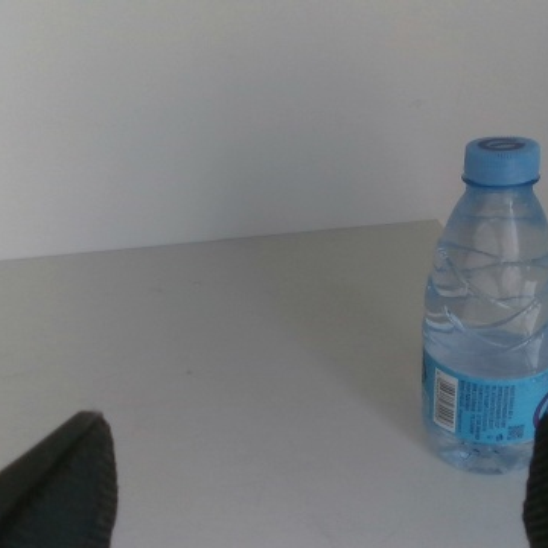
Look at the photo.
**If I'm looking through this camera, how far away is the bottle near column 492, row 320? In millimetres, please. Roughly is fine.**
316 millimeters

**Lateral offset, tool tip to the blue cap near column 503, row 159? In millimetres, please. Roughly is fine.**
right 85 millimeters

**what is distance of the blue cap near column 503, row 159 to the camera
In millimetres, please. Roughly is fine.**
297 millimeters

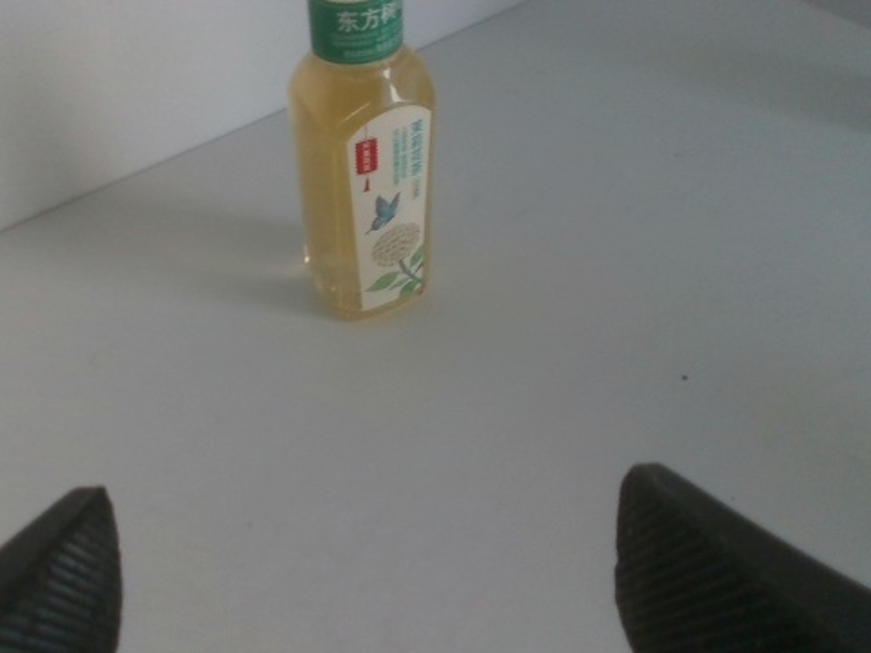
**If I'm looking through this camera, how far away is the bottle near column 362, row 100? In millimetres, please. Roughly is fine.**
354 millimeters

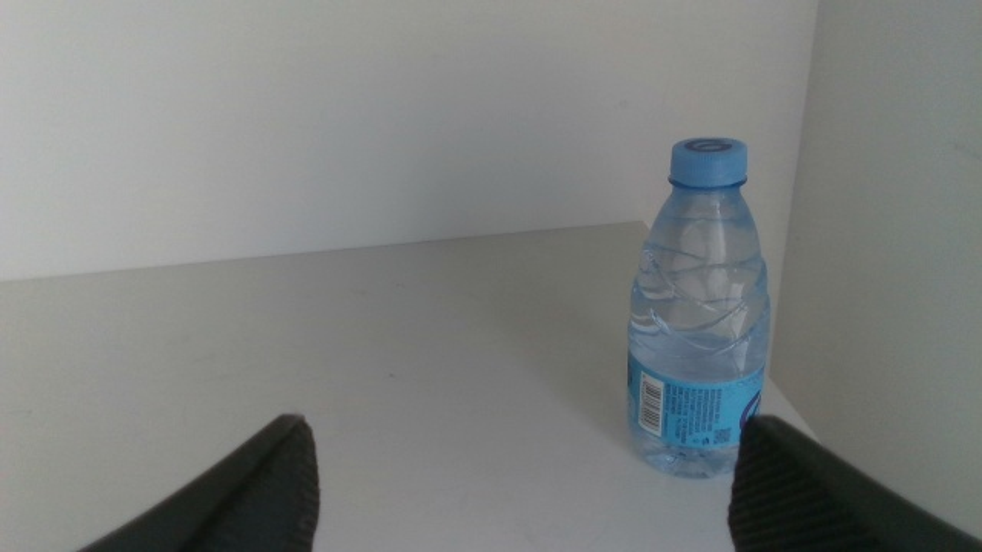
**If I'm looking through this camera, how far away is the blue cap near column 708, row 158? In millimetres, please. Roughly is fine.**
298 millimeters

